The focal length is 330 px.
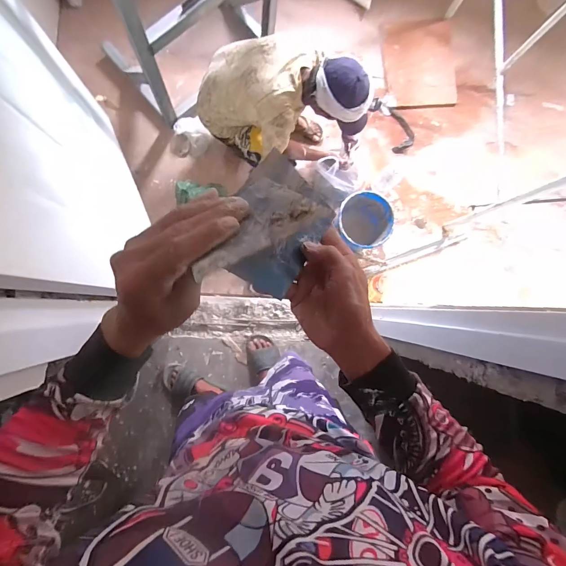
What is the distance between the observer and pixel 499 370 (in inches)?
25.94

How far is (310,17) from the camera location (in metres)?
1.781

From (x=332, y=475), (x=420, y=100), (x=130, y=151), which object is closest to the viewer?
(x=332, y=475)

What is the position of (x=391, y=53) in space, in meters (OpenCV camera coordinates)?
(0.596, -1.257, 1.789)

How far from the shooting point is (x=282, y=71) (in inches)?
44.34

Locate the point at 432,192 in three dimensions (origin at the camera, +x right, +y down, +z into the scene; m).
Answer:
(0.794, -0.483, 1.738)

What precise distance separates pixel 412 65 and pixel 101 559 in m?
2.225

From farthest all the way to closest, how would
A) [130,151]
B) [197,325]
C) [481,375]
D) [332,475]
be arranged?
1. [130,151]
2. [197,325]
3. [481,375]
4. [332,475]

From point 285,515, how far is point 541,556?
0.592ft

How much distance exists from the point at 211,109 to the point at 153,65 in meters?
0.254

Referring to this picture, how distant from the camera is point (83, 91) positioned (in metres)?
1.135

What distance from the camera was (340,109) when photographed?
107.6 centimetres

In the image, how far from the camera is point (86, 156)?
900mm

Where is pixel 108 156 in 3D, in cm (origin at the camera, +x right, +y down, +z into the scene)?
(-60.0, -43.4, 112.2)

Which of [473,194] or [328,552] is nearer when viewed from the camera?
[328,552]

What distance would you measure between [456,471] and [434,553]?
160 millimetres

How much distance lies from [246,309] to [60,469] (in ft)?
3.439

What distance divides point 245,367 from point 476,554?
117.0 cm

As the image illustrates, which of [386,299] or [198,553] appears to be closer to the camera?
[198,553]

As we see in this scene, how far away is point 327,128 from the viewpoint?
175.4cm

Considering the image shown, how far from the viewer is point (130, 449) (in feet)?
4.114

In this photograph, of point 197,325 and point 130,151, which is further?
point 130,151

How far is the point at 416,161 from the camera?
68.80 inches
